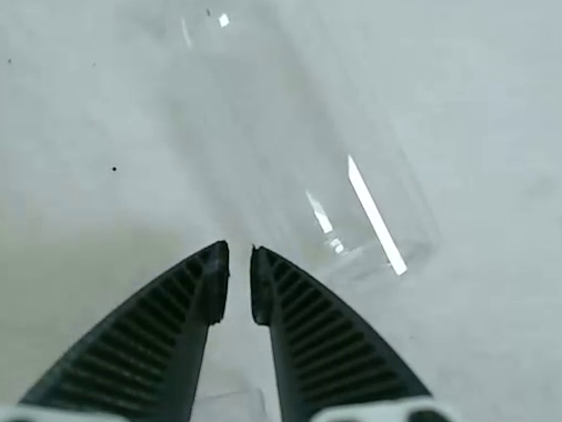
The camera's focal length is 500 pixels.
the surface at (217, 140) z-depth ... 16cm.
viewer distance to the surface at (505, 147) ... 17cm.
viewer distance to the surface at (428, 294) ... 17cm.
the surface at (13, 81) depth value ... 15cm.
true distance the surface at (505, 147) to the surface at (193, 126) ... 10cm.
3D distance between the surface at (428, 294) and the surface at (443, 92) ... 7cm.
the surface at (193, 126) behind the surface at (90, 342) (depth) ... 7cm.
